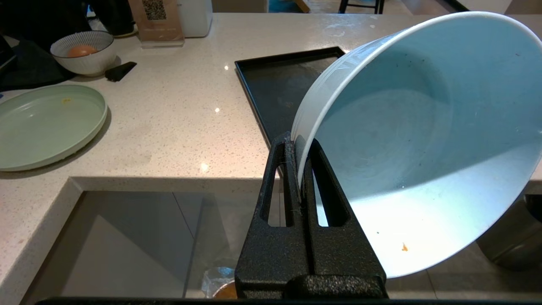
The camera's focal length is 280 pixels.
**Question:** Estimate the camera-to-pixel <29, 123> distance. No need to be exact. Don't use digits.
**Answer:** Eighteen inches.

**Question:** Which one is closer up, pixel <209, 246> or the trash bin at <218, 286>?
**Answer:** The trash bin at <218, 286>.

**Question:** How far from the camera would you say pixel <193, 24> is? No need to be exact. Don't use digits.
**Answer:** Twenty-six inches.

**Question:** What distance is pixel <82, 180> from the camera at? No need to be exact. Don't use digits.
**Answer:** Sixteen inches.

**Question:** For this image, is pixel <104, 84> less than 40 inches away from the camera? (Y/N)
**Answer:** Y.

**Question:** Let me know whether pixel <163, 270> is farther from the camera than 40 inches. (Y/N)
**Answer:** N.

